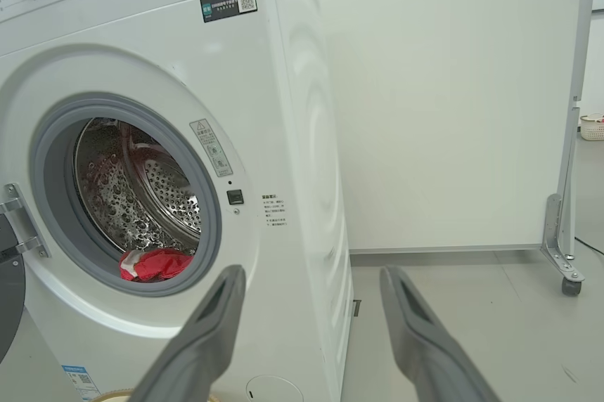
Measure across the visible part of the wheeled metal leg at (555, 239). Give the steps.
True size ≈ 24.1 cm
Edge pixels: (546, 205), (570, 295)
Apparent size = sqrt((570 - 546)^2 + (295 - 205)^2) = 93 px
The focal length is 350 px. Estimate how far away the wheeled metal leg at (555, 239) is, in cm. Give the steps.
Depth = focal length * true size / apparent size = 350 * 24.1 / 93 = 90.7 cm
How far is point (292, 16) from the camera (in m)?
0.42
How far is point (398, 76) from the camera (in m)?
0.84
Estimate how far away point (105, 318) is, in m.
0.61
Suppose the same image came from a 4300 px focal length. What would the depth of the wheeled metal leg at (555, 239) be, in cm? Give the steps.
Depth = focal length * true size / apparent size = 4300 * 24.1 / 93 = 1114.3 cm
